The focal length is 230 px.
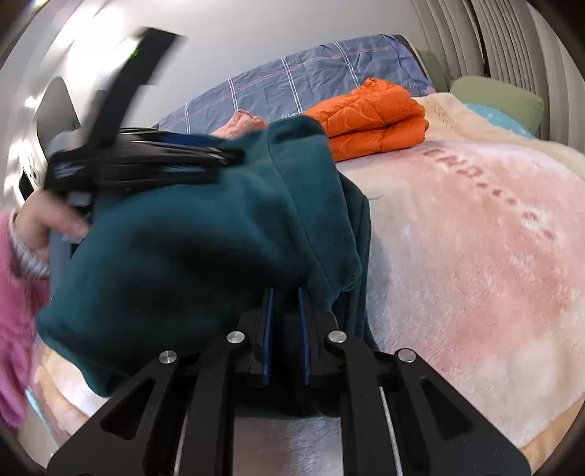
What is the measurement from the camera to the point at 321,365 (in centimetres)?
6.6

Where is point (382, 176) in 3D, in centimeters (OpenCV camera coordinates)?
(10.8, -7.0, 23.8)

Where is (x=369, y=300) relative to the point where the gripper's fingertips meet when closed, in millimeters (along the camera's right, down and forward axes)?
(54, 6, 14)

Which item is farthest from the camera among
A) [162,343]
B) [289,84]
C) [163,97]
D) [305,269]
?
[163,97]

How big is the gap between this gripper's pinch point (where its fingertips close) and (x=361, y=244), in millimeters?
53

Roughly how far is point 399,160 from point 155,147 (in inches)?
10.40

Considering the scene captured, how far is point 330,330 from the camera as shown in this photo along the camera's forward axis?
0.272 ft

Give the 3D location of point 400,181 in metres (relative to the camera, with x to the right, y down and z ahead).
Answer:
(0.120, -0.061, 0.216)

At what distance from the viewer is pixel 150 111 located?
114.2cm

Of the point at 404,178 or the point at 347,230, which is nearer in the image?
the point at 347,230

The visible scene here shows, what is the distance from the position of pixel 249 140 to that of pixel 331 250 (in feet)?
0.49

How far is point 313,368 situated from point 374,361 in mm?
20

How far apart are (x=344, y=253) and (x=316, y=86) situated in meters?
1.05

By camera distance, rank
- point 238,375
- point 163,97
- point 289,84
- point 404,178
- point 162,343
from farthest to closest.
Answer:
point 163,97 → point 289,84 → point 404,178 → point 162,343 → point 238,375

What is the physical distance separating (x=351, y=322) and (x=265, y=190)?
91mm

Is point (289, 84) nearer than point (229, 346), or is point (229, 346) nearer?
point (229, 346)

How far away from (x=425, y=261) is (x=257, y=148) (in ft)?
0.56

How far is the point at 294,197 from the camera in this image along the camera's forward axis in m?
0.14

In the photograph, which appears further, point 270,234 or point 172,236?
point 270,234

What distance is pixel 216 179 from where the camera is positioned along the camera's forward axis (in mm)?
139

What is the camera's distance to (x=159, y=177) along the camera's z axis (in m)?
0.11

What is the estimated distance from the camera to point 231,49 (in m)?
0.94

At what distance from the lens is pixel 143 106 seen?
112.9 cm

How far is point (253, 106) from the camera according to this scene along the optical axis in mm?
965

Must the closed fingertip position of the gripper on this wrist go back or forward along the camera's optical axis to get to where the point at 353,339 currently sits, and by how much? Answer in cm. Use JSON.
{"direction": "back", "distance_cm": 5.4}

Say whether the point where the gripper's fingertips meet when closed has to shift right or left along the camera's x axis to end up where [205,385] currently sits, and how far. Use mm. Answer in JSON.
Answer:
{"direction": "left", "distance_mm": 26}

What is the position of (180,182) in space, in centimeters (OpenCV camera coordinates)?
(-6.6, -3.3, 12.3)
